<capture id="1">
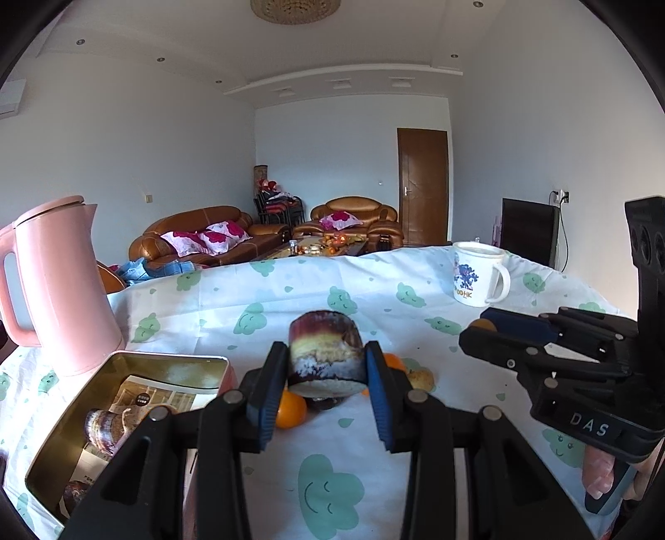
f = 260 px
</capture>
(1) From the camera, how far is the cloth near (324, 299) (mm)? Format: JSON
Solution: {"result_mm": 412}
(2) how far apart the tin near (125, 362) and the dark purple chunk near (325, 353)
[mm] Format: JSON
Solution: {"result_mm": 247}
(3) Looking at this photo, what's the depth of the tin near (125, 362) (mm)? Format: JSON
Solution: {"result_mm": 204}
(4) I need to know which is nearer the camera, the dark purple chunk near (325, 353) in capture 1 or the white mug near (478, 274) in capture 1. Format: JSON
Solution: {"result": "dark purple chunk"}
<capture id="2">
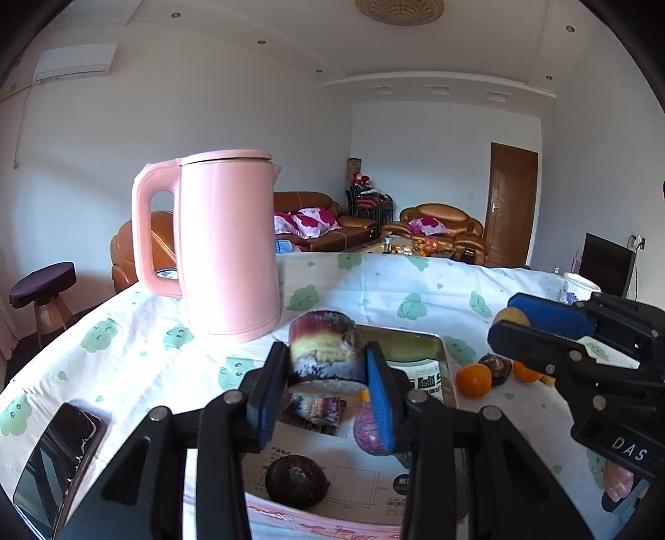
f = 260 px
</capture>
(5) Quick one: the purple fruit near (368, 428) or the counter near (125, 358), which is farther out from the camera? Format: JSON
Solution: {"result": "counter"}
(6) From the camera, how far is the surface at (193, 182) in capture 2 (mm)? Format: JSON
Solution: {"result_mm": 232}
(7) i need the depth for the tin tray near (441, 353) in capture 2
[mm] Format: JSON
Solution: {"result_mm": 230}
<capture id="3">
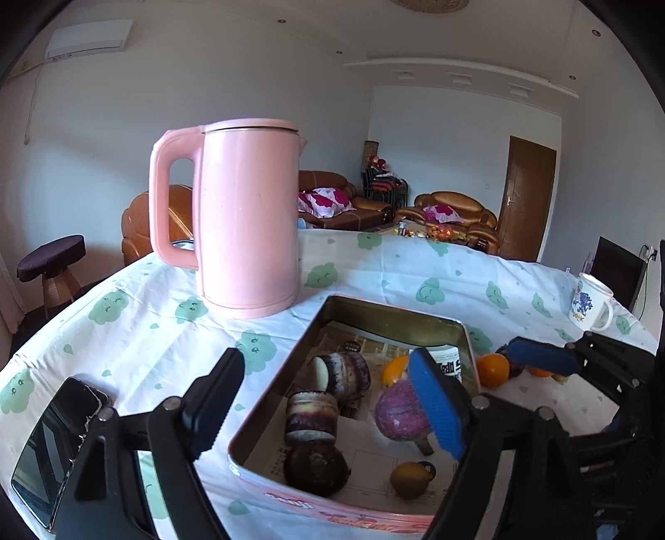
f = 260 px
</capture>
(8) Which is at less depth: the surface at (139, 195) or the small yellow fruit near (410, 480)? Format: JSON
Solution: {"result": "small yellow fruit near (410, 480)"}
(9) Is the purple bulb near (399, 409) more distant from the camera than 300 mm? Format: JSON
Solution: {"result": false}
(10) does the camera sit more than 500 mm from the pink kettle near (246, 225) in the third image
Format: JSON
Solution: {"result": false}
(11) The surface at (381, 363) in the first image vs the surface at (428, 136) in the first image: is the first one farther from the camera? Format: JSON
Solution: {"result": false}
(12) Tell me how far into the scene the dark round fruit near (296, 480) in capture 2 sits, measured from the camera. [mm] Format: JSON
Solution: {"result_mm": 120}
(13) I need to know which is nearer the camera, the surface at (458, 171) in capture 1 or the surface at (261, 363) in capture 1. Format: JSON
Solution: {"result": "surface at (261, 363) in capture 1"}
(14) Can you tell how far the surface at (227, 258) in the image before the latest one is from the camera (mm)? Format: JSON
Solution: {"result_mm": 269}
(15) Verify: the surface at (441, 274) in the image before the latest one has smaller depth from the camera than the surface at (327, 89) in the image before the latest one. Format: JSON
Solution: {"result": true}
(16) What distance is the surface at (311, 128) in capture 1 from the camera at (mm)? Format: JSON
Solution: {"result_mm": 3906}
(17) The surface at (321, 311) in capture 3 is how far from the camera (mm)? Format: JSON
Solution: {"result_mm": 243}
